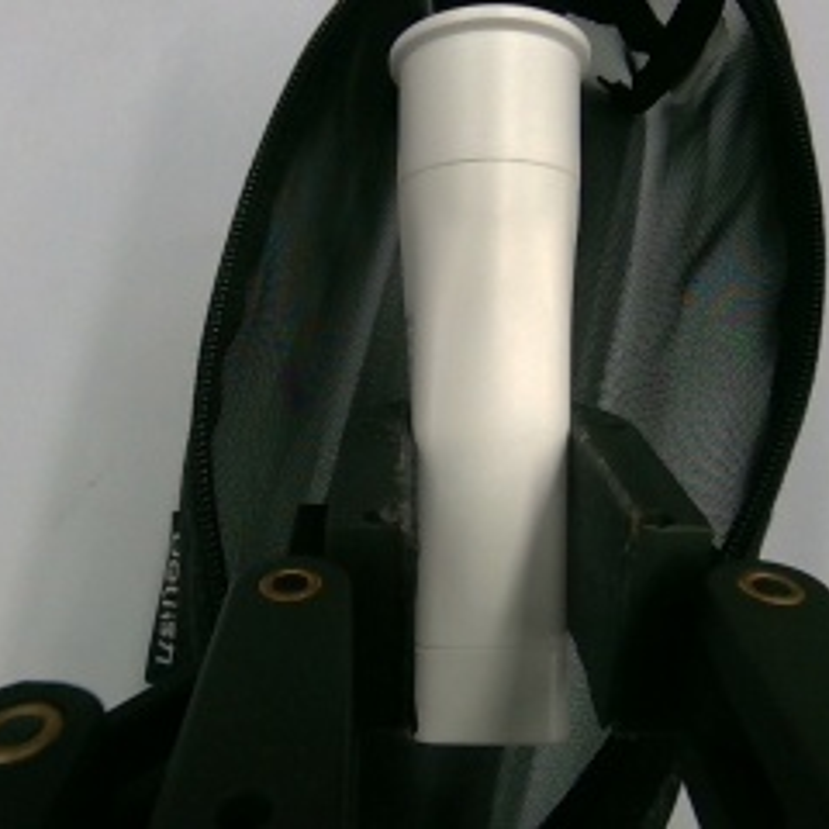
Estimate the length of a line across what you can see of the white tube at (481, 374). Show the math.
Actual size ≈ 2.1 cm
Edge pixels: (412, 374), (568, 374)
Apparent size = 568 - 412 = 156 px
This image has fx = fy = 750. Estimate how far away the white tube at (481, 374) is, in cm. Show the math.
Distance = focal length · actual size / apparent size = 750 · 2.1 / 156 = 10.1 cm
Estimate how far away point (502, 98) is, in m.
0.10
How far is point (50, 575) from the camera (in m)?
0.17
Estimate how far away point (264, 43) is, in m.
0.20
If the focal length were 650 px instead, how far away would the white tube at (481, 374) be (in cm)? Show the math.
Distance = focal length · actual size / apparent size = 650 · 2.1 / 156 = 8.8 cm
